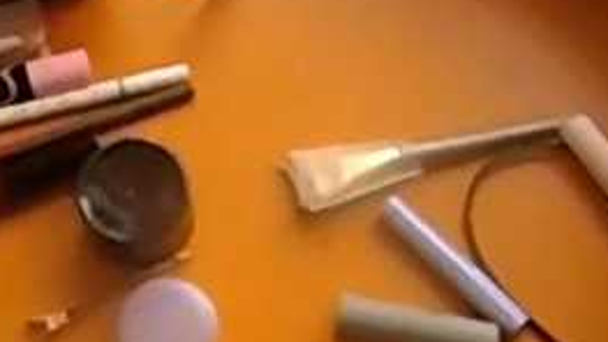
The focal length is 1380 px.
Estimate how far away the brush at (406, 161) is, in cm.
69.5
